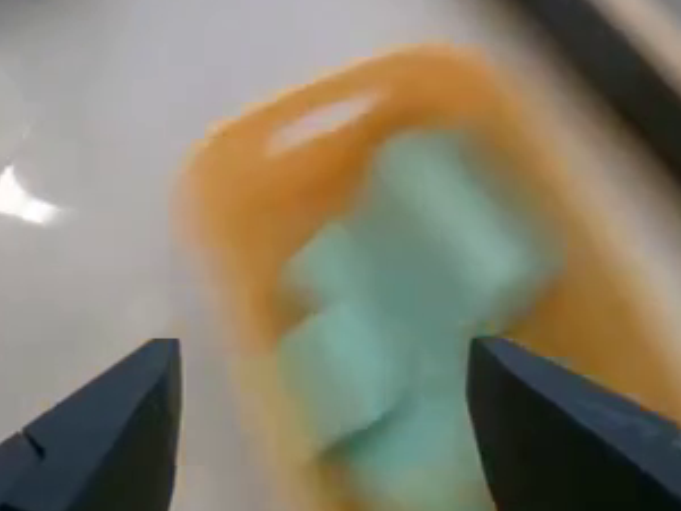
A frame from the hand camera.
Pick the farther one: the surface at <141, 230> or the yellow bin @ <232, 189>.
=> the surface at <141, 230>
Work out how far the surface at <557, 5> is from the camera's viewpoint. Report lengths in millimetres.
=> about 270 millimetres
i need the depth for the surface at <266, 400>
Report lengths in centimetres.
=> about 21.8 centimetres
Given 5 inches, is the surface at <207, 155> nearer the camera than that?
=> no
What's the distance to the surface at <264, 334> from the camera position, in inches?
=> about 9.3 inches
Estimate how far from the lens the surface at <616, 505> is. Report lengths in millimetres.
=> about 74 millimetres
